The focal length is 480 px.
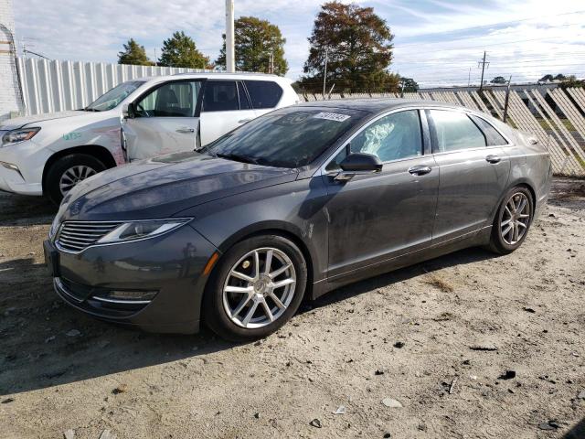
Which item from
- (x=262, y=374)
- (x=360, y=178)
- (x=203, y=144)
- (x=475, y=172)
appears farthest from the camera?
(x=203, y=144)

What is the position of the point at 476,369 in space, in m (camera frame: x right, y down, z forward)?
(1.15, 0.94, 3.01)

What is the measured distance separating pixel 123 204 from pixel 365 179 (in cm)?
174

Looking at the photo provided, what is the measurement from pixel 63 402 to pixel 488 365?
253cm

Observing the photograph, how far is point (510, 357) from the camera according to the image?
3166 millimetres

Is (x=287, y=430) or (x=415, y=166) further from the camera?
(x=415, y=166)

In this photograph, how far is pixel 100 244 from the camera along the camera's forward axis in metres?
2.89

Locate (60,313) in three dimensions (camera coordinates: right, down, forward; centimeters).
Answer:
(-172, 70, 359)

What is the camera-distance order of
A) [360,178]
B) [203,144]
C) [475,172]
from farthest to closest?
1. [203,144]
2. [475,172]
3. [360,178]

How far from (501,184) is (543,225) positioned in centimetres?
212

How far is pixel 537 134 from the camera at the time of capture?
450 inches

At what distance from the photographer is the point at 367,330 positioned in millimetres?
3484

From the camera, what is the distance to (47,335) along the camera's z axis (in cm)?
329

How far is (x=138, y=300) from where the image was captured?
2.88 m

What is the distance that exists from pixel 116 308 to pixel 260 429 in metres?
1.13

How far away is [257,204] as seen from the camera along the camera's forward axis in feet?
10.2

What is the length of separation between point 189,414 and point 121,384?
52 centimetres

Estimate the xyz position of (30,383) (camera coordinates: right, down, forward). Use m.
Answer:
(-1.51, 0.95, 2.78)

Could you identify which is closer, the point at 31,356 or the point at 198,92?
the point at 31,356

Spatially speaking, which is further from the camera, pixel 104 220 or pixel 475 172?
pixel 475 172

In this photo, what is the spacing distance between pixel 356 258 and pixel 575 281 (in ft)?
7.53

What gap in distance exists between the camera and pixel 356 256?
3.66m

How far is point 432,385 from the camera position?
2846 millimetres
